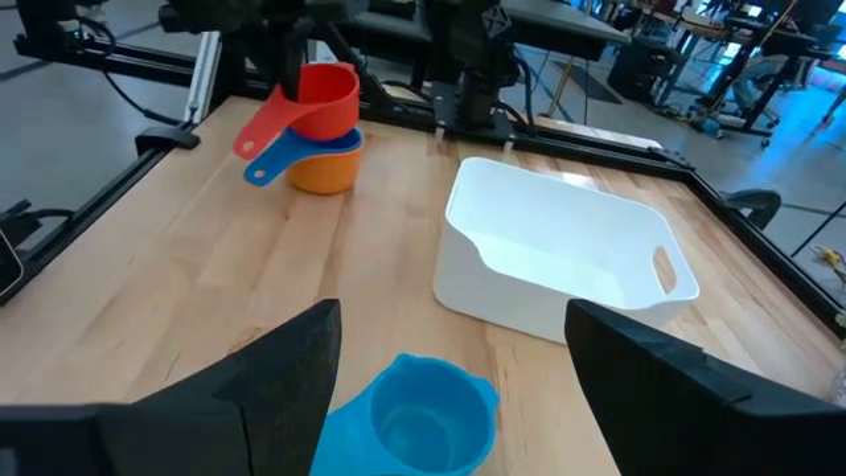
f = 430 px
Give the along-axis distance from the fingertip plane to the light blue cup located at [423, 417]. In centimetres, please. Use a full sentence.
The axial distance from the jaws to the light blue cup located at [423, 417] is 12.0 centimetres.
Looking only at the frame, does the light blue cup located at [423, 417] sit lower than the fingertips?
Yes.
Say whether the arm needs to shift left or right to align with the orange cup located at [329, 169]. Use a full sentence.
In this image, the orange cup located at [329, 169] sits on the gripper's left.
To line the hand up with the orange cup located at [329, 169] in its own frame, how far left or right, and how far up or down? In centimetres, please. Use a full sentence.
In the gripper's frame, pointing the fingers straight at the orange cup located at [329, 169] calls for a shift of 10.5 centimetres left and 3.1 centimetres down.
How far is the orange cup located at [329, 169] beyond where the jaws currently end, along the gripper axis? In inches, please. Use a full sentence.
The forward distance from the fingertips along the gripper's axis to the orange cup located at [329, 169] is 13.4 inches.
